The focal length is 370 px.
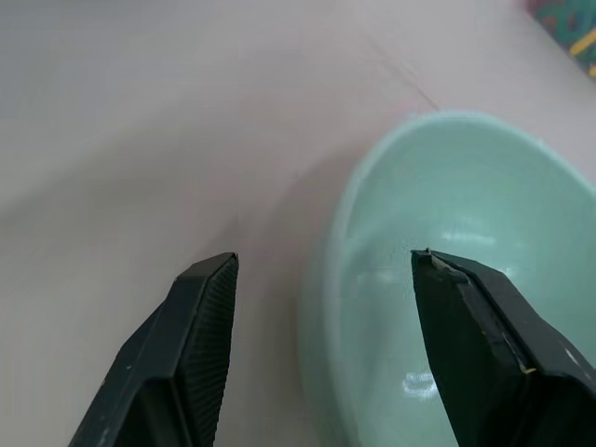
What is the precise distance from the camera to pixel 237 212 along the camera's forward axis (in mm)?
137

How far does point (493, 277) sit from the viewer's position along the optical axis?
7.4 centimetres

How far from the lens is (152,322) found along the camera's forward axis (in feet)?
0.217

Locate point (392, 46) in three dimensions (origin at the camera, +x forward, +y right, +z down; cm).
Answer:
(23.1, 6.3, -11.3)

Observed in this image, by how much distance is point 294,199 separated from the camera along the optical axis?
0.148 meters

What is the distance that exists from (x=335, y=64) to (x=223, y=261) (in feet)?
0.497

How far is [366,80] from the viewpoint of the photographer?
205 mm

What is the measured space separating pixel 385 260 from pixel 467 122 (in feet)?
0.178

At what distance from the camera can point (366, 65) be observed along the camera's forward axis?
0.692 ft

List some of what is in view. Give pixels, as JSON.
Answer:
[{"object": "green bowl", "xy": [503, 205]}]

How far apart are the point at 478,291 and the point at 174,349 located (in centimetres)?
5.8

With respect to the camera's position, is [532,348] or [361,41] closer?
[532,348]

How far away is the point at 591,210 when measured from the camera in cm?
14.1

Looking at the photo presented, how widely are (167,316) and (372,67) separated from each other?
19.4 centimetres

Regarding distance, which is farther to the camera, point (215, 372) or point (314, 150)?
point (314, 150)

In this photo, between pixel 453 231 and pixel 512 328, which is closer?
pixel 512 328

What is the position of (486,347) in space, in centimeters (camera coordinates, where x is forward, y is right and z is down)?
(6.2, 3.3, 2.1)

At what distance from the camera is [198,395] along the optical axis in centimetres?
6.4
